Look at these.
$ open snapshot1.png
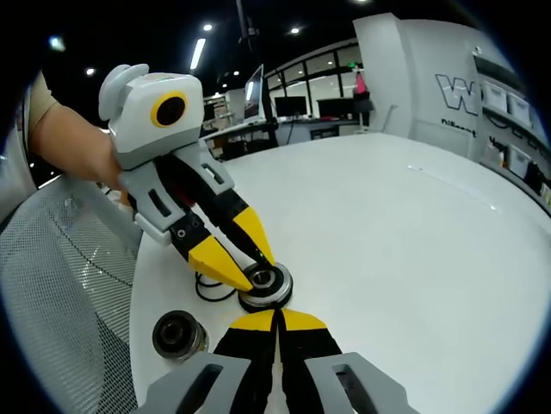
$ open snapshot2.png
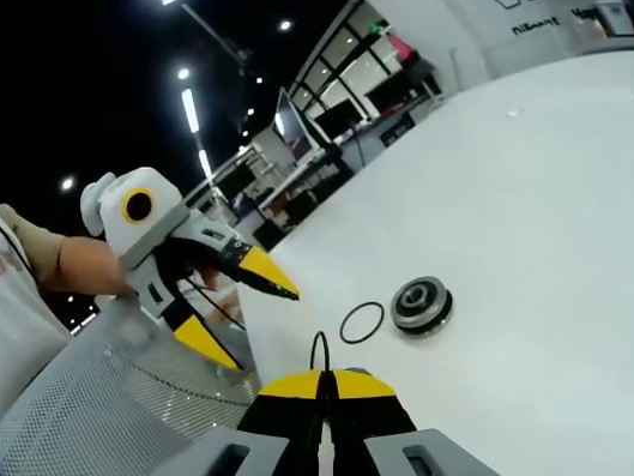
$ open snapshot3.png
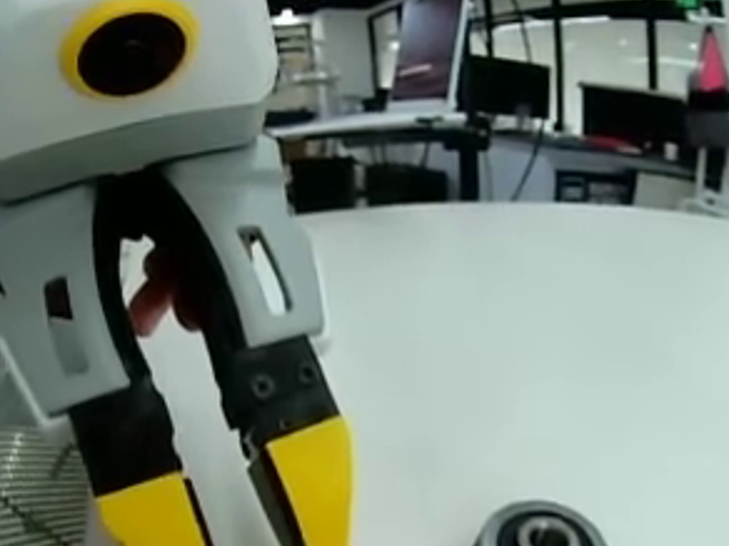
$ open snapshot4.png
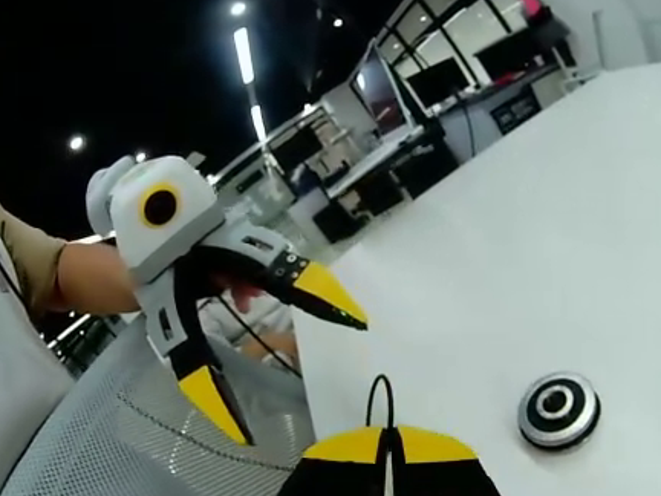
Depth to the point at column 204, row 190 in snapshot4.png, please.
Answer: Estimated at 195 mm.
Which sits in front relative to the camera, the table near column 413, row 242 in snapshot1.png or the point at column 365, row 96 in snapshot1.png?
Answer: It looks like the table near column 413, row 242 in snapshot1.png is nearer.
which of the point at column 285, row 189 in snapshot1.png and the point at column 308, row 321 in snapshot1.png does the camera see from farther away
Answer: It would be the point at column 285, row 189 in snapshot1.png.
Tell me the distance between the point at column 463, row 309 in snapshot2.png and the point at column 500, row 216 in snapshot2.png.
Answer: The distance is about 104 mm.
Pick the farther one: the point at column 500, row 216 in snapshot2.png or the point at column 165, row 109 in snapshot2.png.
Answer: The farther one is the point at column 165, row 109 in snapshot2.png.
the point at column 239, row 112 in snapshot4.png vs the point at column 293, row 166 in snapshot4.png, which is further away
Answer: Looks like the point at column 239, row 112 in snapshot4.png.
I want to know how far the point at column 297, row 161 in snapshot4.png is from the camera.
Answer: That's 3186 mm.
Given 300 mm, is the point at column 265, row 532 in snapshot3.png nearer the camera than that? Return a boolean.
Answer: True
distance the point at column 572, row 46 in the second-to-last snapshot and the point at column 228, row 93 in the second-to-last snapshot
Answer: roughly 3720 mm
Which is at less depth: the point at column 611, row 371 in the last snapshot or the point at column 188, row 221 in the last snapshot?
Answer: The point at column 611, row 371 in the last snapshot.
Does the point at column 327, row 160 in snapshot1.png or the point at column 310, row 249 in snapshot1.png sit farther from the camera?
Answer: That would be the point at column 327, row 160 in snapshot1.png.
